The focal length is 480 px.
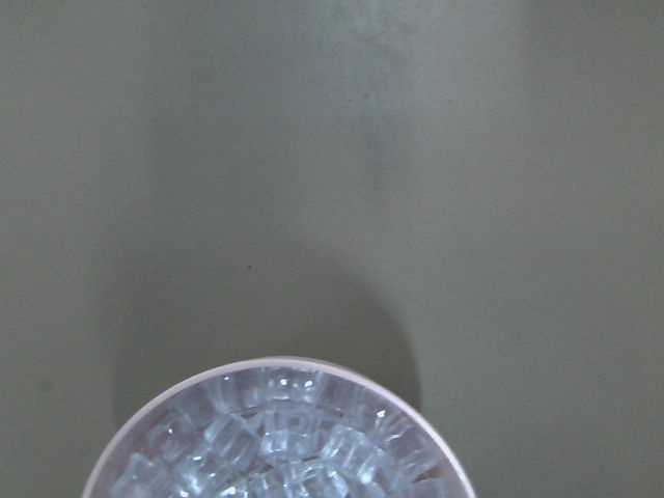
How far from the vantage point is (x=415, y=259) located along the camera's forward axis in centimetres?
32.1

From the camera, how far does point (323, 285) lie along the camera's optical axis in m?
0.322

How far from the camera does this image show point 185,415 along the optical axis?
0.250m

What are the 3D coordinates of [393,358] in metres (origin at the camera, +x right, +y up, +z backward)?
(0.041, -0.075, -0.322)

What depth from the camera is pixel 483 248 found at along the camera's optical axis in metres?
0.320

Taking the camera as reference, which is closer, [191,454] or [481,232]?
[191,454]

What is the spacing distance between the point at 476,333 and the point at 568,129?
0.149m

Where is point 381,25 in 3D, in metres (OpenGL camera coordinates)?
(0.032, 0.147, -0.317)

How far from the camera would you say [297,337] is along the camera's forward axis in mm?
323

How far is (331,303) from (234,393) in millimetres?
99

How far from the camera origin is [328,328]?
0.322 metres

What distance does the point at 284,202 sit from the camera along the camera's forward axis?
0.321 metres

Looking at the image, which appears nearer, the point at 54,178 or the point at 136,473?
the point at 136,473

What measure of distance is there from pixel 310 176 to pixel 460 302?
0.130 metres

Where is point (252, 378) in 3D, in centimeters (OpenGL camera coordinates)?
(-4.0, -6.5, -23.9)

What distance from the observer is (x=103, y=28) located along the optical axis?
319 mm

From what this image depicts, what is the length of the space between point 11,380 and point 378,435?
9.99 inches

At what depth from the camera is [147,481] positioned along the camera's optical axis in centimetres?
25.3

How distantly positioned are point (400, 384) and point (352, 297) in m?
0.067

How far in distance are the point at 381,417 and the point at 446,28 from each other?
0.813 feet
